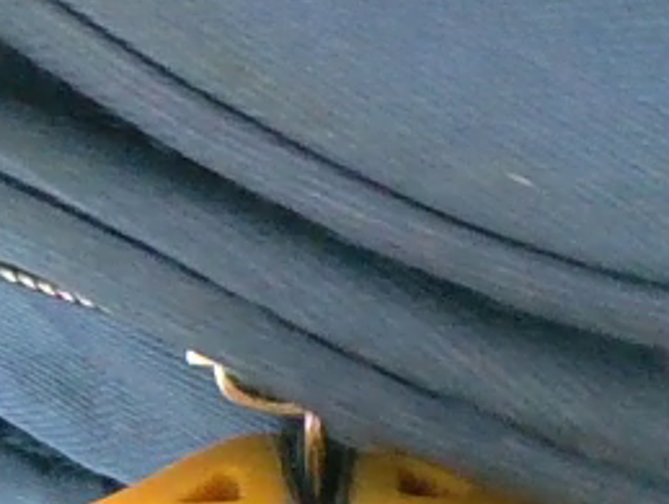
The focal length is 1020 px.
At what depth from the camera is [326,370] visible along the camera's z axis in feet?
0.26

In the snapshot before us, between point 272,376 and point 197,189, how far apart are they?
0.050 ft

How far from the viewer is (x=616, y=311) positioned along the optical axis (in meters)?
0.07

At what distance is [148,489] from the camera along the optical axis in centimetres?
8.2

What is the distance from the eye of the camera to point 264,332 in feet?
0.26

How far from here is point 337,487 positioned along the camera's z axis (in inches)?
3.28

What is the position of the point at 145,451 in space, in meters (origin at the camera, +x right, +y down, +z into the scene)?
(-0.021, 0.022, 0.116)

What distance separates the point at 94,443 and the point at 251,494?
4.3 centimetres

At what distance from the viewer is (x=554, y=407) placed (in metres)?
0.08

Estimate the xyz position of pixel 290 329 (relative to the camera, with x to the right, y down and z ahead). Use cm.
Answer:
(-0.3, 0.6, 7.8)

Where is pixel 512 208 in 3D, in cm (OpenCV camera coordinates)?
(1.3, -0.3, 7.3)

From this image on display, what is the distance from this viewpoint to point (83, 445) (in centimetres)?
12.0

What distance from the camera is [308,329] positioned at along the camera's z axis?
7.7 cm

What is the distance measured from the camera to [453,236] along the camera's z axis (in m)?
0.07
